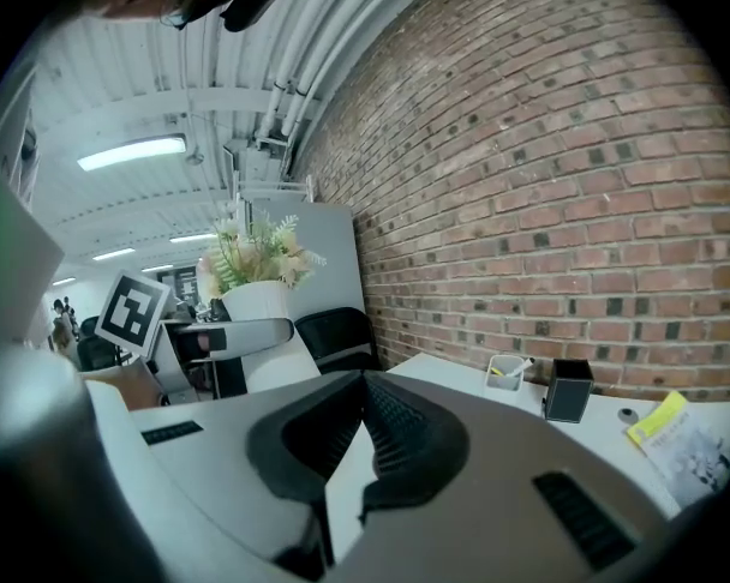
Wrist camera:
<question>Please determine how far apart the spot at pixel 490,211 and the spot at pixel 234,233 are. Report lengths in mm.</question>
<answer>about 595 mm</answer>
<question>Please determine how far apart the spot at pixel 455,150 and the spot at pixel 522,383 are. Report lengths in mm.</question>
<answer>about 755 mm</answer>
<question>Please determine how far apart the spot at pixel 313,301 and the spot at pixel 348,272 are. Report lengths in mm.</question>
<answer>about 227 mm</answer>
